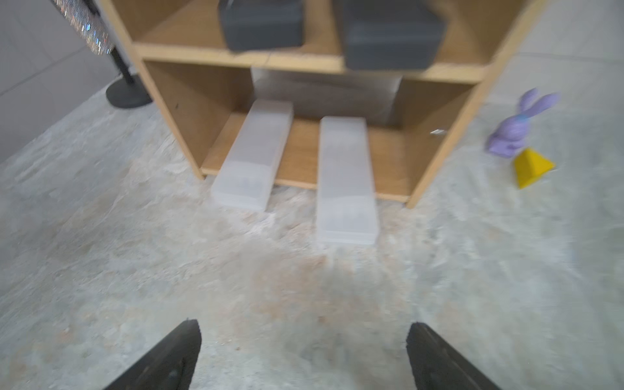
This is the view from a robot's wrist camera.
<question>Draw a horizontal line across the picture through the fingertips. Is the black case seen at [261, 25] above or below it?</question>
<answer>Above</answer>
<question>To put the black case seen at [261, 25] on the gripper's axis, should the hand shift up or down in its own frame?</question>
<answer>Up</answer>
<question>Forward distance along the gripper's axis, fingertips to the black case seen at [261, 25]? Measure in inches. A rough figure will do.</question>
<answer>About 6 inches</answer>
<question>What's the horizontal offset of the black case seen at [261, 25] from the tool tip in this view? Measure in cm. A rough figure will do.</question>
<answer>3 centimeters to the left</answer>
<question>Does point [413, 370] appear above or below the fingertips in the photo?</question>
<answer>Below</answer>
